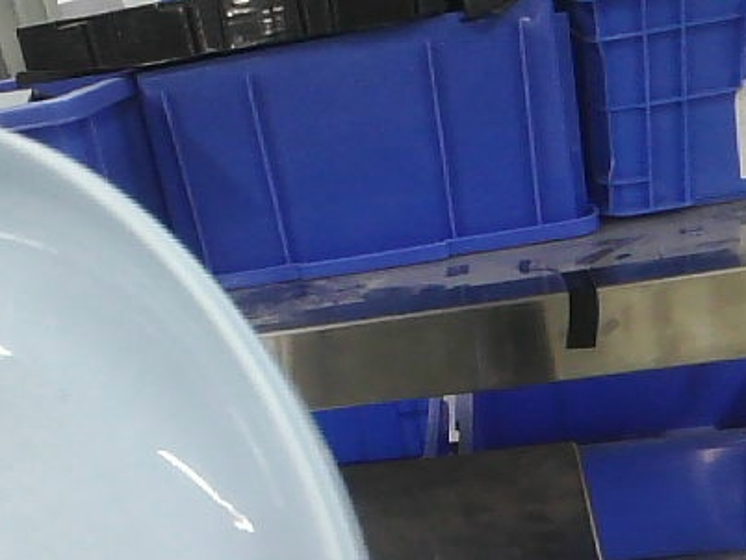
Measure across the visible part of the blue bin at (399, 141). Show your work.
Actual size ≈ 33.5 cm
Edges: (164, 182), (575, 112)
Size in the image = sqrt((575 - 164)^2 + (182 - 112)^2) = 417 px
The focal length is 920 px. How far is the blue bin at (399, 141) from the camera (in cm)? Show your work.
Depth = focal length * actual size / size in the image = 920 * 33.5 / 417 = 73.9 cm
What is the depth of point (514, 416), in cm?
129.3
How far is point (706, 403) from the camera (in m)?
1.324
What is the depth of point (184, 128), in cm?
73.9
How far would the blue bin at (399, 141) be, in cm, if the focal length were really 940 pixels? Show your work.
Depth = focal length * actual size / size in the image = 940 * 33.5 / 417 = 75.5 cm
